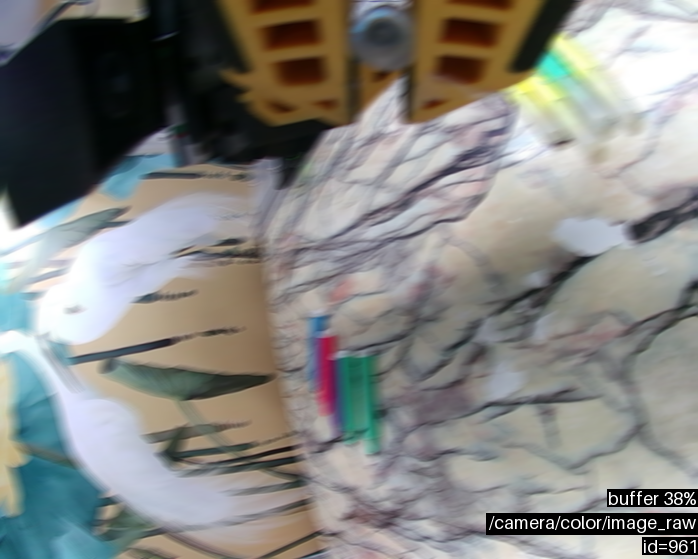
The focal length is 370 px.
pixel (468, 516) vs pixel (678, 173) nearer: pixel (678, 173)
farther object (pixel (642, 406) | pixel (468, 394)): pixel (468, 394)
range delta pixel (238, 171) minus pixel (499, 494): 55.3 cm
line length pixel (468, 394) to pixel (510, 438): 4.9 cm
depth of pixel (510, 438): 22.9 cm
